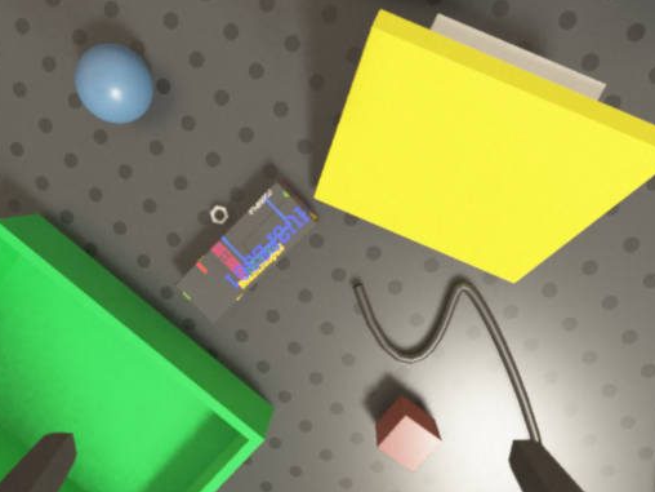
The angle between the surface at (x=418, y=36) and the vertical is 47 degrees.
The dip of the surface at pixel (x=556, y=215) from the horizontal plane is 47 degrees.
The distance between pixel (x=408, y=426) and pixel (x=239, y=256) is 14.0 centimeters.
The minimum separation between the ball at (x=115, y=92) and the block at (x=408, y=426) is 22.6 centimeters.
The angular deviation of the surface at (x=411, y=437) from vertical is 90 degrees.
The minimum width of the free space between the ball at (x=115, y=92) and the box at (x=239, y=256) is 7.8 centimeters.
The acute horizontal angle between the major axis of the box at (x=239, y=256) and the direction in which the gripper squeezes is 45 degrees.
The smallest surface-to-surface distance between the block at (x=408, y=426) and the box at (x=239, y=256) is 11.5 centimeters.
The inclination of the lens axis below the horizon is 81 degrees.
